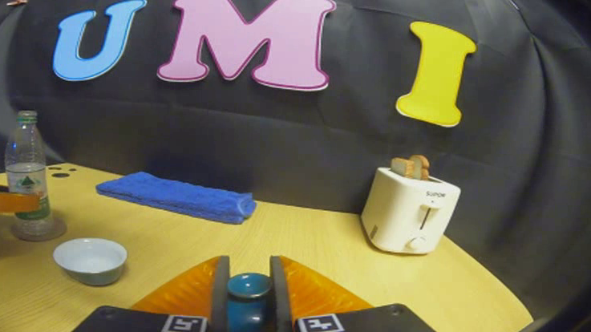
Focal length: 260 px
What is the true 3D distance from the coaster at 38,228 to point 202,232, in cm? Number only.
27.2
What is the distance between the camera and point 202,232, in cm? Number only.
39.1
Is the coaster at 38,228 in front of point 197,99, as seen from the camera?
yes
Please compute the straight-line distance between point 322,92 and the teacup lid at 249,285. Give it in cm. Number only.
45.6
